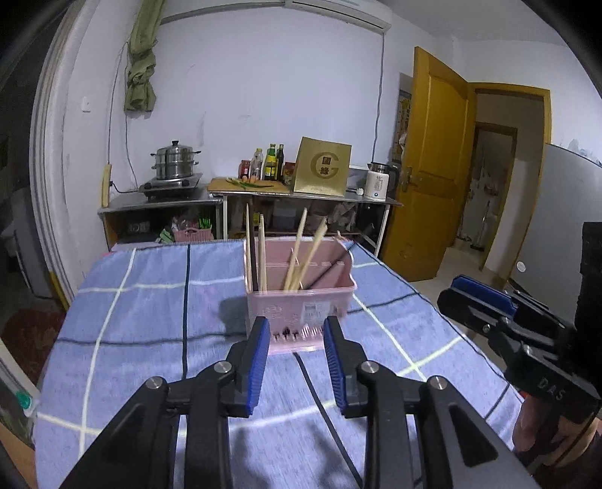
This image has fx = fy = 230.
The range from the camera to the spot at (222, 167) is 144 centimeters.
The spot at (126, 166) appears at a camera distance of 112 centimeters.
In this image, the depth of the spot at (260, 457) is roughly 18 centimeters.
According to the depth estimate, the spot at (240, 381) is 7 centimeters from the camera.
